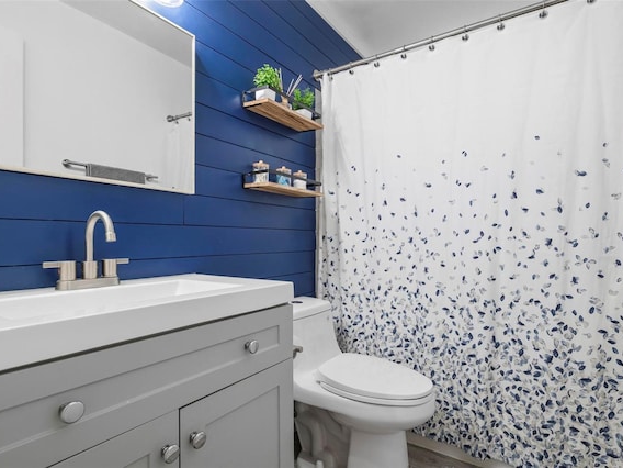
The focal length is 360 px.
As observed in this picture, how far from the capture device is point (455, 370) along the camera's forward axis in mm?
1749

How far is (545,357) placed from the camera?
1.53m

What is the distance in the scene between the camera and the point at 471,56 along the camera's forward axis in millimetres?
1713

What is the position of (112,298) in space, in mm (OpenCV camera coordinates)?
(-586, 189, 1089)

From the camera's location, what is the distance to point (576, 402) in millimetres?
1472

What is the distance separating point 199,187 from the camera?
1.53 meters

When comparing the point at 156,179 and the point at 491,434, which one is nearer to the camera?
the point at 156,179

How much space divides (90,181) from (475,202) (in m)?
1.57

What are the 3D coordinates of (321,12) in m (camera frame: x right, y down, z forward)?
(0.07, -1.38, 2.28)

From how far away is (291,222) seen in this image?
2074mm

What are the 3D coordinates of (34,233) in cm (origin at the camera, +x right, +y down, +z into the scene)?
(-79, 0, 106)

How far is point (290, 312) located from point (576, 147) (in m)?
1.34

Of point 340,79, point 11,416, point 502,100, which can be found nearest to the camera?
point 11,416

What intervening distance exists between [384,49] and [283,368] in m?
2.58

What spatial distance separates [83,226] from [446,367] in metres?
1.66

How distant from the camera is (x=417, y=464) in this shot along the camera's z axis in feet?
5.87

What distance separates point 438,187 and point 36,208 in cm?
161

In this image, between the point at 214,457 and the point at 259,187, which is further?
the point at 259,187

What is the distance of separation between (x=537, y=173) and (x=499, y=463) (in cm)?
135

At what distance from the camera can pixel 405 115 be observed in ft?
6.29

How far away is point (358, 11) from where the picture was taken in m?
2.37

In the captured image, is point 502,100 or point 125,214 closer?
point 125,214

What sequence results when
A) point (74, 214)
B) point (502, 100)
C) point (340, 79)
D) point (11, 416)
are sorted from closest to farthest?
point (11, 416) < point (74, 214) < point (502, 100) < point (340, 79)
